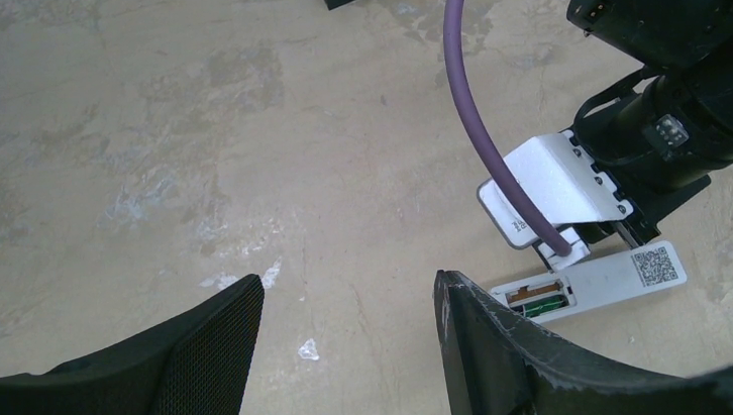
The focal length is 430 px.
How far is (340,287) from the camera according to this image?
1.191ft

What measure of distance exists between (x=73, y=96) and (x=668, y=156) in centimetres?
51.5

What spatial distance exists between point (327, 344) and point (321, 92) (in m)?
0.233

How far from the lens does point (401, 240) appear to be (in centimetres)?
37.0

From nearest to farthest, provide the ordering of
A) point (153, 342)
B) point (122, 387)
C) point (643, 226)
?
point (122, 387) < point (153, 342) < point (643, 226)

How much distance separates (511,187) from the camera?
17.0 centimetres

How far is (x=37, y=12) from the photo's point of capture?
18.98 inches

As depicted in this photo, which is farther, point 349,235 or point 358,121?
point 358,121

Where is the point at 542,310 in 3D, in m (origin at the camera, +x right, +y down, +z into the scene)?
(0.134, 0.078, 0.326)

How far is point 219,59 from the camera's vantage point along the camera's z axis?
44.2 cm

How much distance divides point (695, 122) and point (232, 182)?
344 mm

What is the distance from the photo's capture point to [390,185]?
1.266ft

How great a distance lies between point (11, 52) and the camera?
0.468m

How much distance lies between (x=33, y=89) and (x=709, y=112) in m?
0.570

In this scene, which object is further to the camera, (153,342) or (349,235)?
(349,235)

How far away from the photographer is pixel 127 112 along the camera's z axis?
433mm

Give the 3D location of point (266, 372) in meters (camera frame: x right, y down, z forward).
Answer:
(-0.080, 0.132, 0.348)

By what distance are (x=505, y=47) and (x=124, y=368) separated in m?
0.429

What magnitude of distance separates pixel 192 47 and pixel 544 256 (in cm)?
40.4

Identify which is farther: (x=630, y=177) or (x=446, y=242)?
(x=446, y=242)

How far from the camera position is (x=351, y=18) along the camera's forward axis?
0.443 meters

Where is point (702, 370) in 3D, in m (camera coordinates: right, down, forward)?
(0.256, 0.124, 0.321)

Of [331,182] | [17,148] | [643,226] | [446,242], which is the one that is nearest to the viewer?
[643,226]
